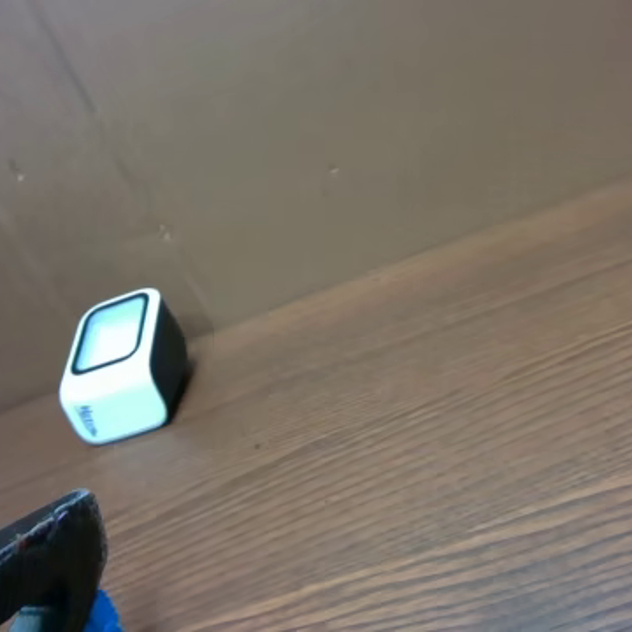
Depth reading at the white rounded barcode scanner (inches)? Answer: The white rounded barcode scanner sits 19.2 in from the camera.
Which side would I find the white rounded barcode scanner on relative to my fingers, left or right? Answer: For alignment with the white rounded barcode scanner, the direction of travel is left.
